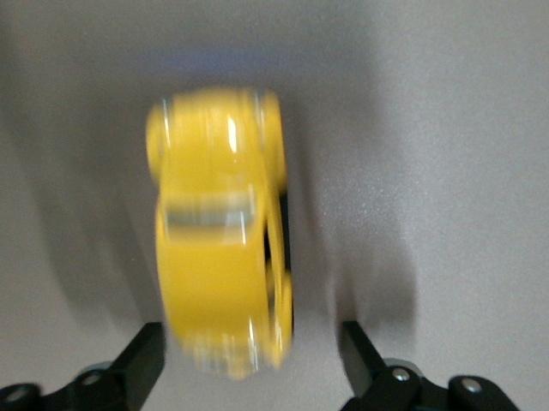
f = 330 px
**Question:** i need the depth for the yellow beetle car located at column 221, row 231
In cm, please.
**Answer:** 10.2

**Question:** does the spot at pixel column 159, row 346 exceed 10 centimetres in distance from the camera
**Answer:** yes

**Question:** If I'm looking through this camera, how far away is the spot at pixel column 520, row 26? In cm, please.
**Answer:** 11.1

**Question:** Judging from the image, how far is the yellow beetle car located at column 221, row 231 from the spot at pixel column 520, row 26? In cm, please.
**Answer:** 12.0

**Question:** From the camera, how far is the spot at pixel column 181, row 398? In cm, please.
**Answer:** 15.8

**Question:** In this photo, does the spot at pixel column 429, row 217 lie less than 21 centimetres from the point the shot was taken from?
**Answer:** yes

